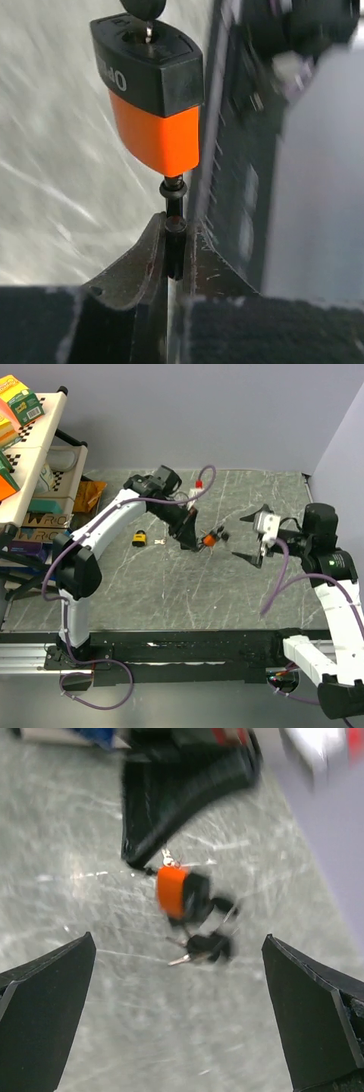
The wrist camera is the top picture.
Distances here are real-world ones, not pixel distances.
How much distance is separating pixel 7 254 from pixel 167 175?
0.805 ft

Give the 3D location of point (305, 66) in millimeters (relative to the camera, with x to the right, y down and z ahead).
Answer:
(192, -179, 566)

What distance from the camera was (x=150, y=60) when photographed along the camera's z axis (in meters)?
0.096

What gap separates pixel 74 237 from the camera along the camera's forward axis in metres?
0.349

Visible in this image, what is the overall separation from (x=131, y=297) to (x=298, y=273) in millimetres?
544

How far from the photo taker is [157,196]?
0.407 metres

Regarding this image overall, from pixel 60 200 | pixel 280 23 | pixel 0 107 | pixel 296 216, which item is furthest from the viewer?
pixel 296 216

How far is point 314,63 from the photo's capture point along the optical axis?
0.442 m

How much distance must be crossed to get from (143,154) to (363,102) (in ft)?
2.273

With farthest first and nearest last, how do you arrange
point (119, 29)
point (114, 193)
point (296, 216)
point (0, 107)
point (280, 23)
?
point (296, 216) > point (280, 23) > point (114, 193) > point (0, 107) > point (119, 29)

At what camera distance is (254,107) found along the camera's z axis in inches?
19.30

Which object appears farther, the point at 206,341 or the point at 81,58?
the point at 81,58

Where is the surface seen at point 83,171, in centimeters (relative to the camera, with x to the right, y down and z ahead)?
(-9.2, -1.0, 35.5)

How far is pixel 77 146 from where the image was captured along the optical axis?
0.350 metres

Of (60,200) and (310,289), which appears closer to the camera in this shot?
(60,200)

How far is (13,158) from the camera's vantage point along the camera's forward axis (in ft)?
1.036

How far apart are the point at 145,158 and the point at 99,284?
0.167ft

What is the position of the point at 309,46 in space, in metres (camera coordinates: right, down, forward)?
(0.145, -0.155, 0.414)

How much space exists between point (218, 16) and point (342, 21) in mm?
155

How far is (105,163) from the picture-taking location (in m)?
0.369

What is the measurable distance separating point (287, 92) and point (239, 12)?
13.8cm

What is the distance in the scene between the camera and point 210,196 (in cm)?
45.7

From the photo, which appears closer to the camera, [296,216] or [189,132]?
[189,132]
